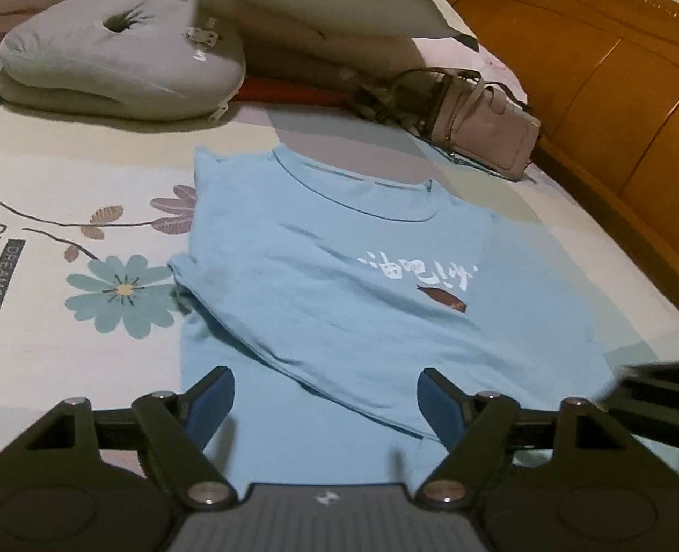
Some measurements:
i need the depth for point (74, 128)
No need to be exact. Point (74, 128) sits about 31 cm away.
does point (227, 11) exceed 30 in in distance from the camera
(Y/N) N
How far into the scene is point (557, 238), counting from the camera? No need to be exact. Looks like 54 cm.
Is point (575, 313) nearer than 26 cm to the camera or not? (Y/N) N
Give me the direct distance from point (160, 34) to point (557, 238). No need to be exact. Roughly 62 cm.
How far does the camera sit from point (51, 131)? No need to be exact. I'd estimate 30 cm.
